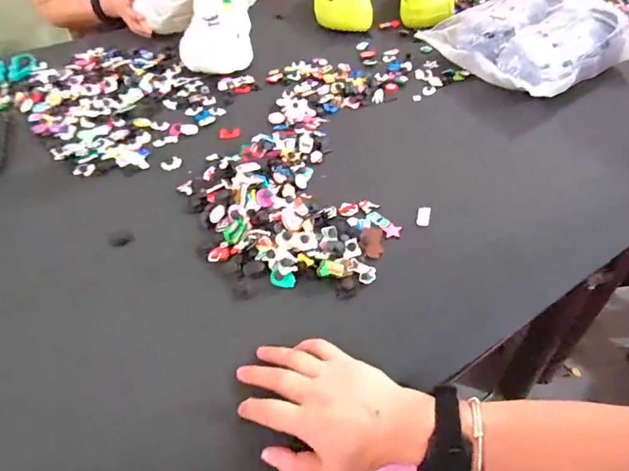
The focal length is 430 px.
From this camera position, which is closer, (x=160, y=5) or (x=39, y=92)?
(x=39, y=92)

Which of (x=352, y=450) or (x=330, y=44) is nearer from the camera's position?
(x=352, y=450)

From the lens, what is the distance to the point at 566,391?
3.778ft

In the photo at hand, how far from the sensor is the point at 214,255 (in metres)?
0.539

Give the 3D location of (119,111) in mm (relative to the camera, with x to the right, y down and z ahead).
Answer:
(-318, -210, 758)

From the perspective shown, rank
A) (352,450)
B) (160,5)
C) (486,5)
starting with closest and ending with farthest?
(352,450) < (486,5) < (160,5)

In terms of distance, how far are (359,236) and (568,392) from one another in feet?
3.249

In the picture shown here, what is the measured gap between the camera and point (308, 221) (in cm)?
54.0

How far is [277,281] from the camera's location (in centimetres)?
50.3

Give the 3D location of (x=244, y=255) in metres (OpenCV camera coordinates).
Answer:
(-0.079, 0.022, 0.532)

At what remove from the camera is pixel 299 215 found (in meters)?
0.551

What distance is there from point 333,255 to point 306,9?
29.01 inches

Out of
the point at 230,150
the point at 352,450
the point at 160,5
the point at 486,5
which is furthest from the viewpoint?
the point at 160,5

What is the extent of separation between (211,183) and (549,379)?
1069mm

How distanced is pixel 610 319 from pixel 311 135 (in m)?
1.341

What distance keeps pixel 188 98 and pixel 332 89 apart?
249 millimetres

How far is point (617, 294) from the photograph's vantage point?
1364 millimetres

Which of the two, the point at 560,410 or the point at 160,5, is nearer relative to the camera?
the point at 560,410

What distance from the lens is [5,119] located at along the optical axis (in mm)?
752

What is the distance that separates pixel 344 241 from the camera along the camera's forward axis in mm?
526

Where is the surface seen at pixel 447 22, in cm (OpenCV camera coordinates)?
(25.9, -41.8, 79.5)

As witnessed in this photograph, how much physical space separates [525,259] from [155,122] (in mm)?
837

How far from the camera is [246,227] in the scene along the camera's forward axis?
546 millimetres
